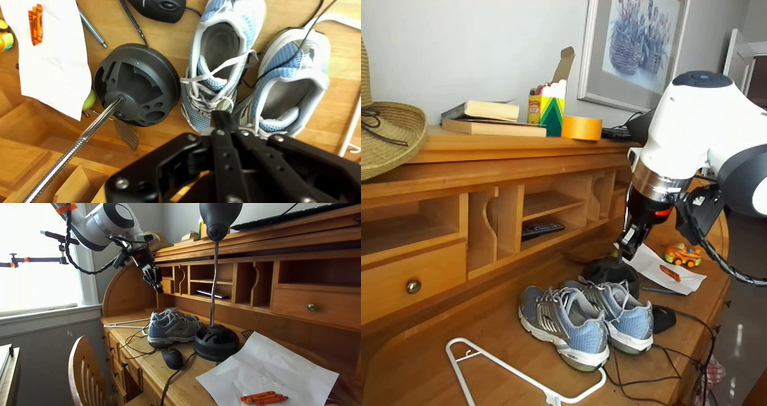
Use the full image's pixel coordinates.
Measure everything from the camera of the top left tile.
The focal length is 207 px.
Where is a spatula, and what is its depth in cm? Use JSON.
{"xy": [127, 135], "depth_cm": 55.5}
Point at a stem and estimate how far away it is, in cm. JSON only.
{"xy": [82, 141], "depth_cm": 28.4}
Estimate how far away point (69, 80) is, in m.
0.465
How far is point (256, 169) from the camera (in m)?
0.098
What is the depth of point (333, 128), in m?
0.378
